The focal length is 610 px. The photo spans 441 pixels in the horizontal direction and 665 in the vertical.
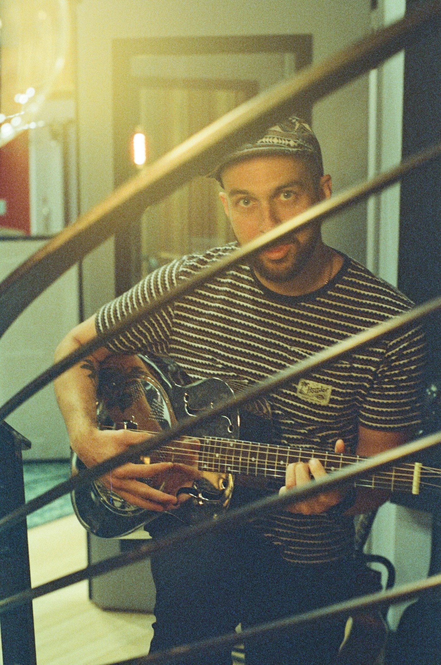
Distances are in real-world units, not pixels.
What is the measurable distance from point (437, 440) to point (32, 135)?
6406 millimetres

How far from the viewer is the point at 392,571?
1.45 meters

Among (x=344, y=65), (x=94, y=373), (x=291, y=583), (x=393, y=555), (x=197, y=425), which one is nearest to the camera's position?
(x=344, y=65)

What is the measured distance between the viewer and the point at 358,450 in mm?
1263

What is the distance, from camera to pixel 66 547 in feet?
8.73

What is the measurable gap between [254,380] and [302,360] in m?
0.11

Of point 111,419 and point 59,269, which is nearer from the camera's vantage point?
point 59,269

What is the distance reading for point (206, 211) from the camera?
4359 mm

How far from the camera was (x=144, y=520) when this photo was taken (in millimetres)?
1303

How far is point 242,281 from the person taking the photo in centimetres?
135

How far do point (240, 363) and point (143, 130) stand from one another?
1147 mm

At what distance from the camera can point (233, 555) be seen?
1.17 metres

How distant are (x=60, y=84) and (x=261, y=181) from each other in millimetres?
4677

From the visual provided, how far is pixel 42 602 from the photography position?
86.0 inches

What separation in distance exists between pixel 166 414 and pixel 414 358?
20.6 inches

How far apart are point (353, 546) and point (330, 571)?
14 centimetres

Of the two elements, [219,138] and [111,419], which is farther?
[111,419]

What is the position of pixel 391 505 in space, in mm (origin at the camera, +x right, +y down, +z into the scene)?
(500, 506, 1797)

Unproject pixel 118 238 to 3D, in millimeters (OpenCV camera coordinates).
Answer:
(-338, -312, 2027)

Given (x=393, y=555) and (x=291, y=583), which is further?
(x=393, y=555)

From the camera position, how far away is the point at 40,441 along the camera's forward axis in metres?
3.65

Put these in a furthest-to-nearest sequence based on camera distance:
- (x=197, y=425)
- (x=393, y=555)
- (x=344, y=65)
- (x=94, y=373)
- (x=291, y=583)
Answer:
(x=393, y=555) > (x=94, y=373) > (x=291, y=583) > (x=197, y=425) > (x=344, y=65)

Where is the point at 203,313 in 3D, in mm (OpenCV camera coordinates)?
(-38, -42, 1356)
